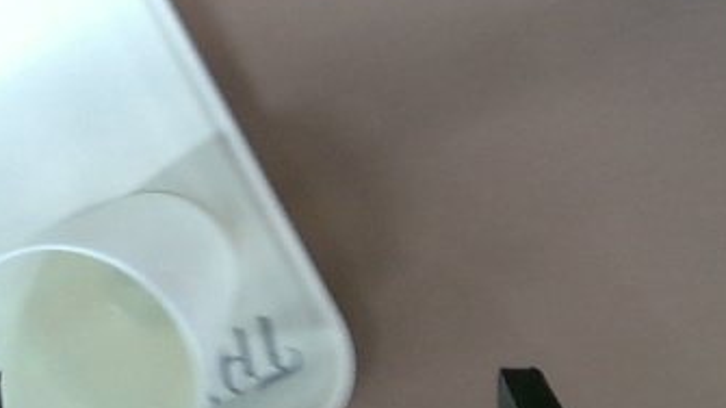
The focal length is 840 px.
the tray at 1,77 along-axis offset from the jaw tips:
14.2 centimeters
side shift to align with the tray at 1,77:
Left 9.7 centimeters
